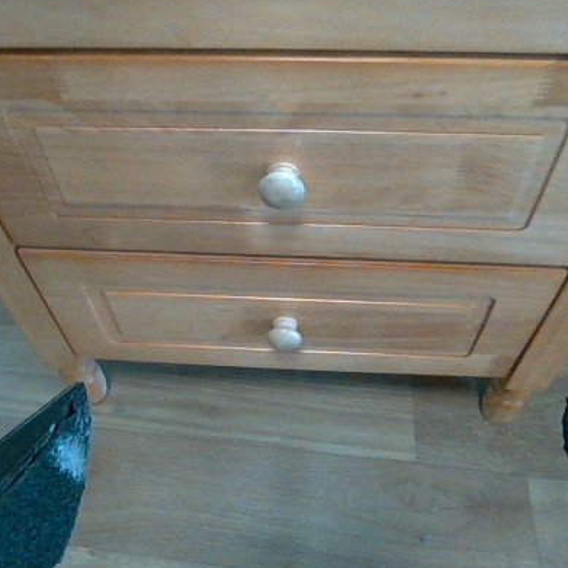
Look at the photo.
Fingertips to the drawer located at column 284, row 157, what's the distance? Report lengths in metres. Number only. 0.234
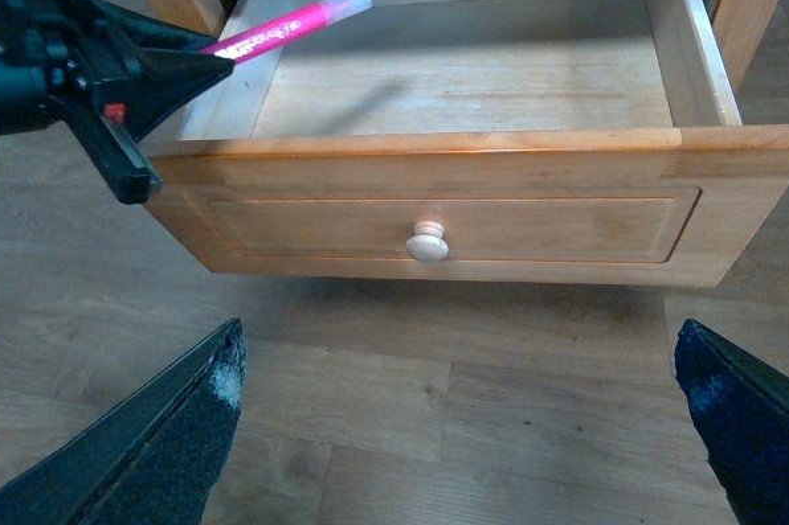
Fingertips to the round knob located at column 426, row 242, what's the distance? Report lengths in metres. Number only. 0.198
